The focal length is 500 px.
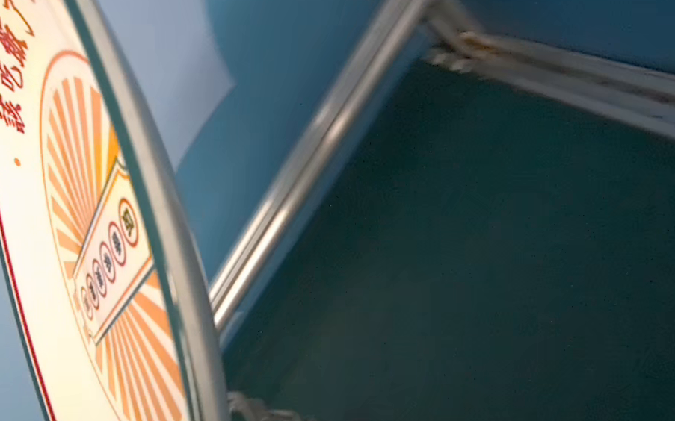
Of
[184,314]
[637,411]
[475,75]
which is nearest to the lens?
[184,314]

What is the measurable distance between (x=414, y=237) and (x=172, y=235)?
483 mm

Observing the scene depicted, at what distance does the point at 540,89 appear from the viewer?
51.9cm

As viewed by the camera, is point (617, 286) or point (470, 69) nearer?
point (617, 286)

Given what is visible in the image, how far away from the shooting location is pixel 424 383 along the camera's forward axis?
0.477 m

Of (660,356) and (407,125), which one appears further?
(407,125)

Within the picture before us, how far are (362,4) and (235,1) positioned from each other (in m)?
0.151

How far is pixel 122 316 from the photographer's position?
0.127m

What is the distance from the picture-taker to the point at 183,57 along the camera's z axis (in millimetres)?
504

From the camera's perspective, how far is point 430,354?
0.484 metres

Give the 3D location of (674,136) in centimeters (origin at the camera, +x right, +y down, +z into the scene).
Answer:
(22.9, -4.9, 43.8)

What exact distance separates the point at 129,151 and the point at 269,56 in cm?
50.8

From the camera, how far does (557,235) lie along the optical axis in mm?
457

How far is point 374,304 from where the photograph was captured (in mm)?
544

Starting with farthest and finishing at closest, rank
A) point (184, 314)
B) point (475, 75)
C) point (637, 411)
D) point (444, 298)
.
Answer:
1. point (475, 75)
2. point (444, 298)
3. point (637, 411)
4. point (184, 314)

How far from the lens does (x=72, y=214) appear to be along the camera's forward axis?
141 millimetres

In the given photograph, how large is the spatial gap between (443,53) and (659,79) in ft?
0.697

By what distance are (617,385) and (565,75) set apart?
250mm

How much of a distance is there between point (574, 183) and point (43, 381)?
1.377 feet

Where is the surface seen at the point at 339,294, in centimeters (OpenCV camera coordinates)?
(-0.3, 8.7, 58.1)

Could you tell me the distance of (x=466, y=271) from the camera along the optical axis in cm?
49.4

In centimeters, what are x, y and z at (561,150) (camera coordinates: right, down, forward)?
(17.5, -4.6, 48.4)
